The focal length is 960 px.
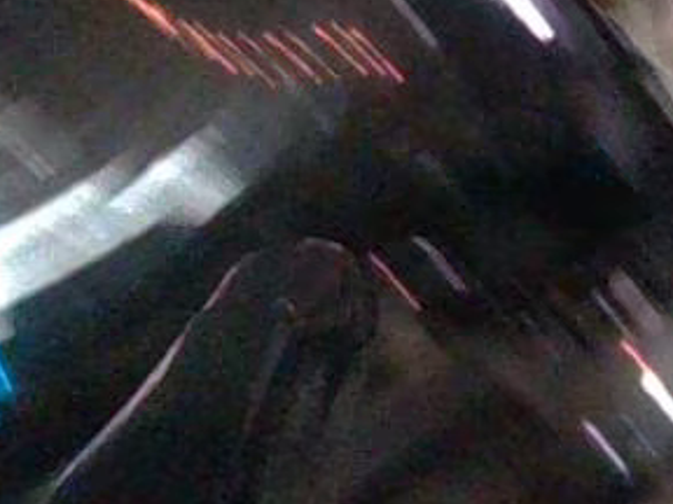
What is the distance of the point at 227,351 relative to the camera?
8.0cm

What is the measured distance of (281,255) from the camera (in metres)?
0.09

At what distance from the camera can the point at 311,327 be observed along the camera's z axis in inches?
3.29

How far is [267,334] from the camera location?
0.267 ft
